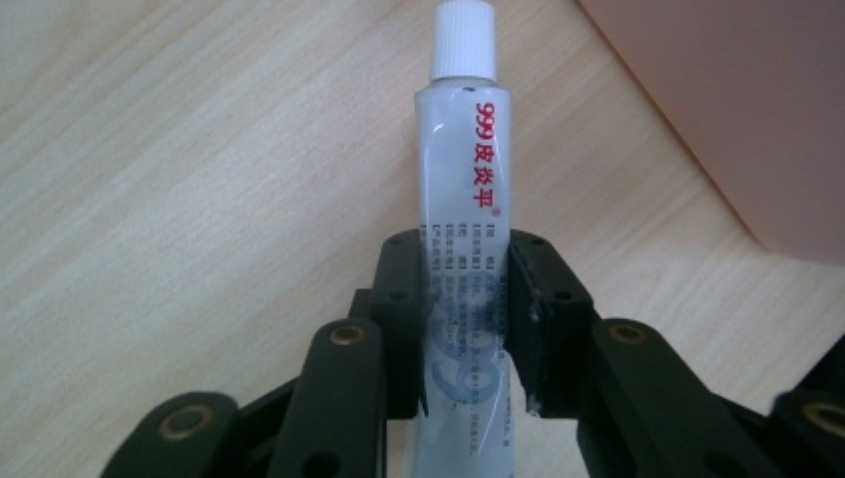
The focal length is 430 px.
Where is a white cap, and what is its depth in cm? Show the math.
Pixel: (465, 24)
Edge pixels: (434, 39), (494, 41)
Size in pixels = sqrt((494 - 434)**2 + (41 - 39)**2) = 60 px
True size ~ 1.3 cm
Distance = focal length * true size / size in pixels = 430 * 1.3 / 60 = 9.3 cm
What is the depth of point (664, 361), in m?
0.065
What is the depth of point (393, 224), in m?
0.133
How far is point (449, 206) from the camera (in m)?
0.096
